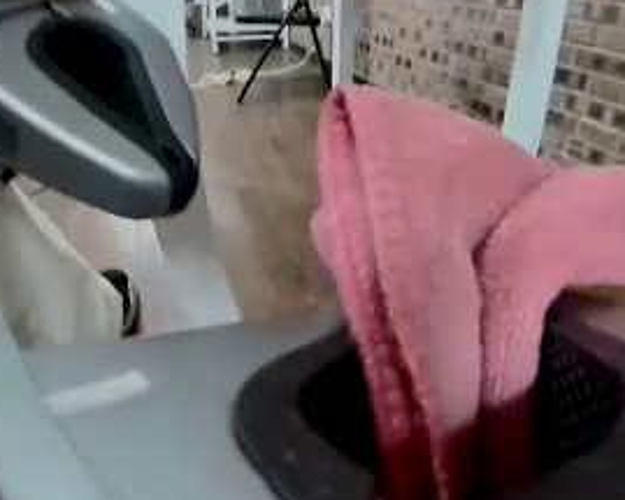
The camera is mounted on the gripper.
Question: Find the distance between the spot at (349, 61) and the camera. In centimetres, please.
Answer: Around 102.8 centimetres.

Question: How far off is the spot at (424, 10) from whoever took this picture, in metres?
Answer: Estimated at 1.059 metres.

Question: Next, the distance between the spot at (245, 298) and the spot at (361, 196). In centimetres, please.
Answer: That's roughly 71.1 centimetres.

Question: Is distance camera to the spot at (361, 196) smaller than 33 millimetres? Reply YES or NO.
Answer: NO

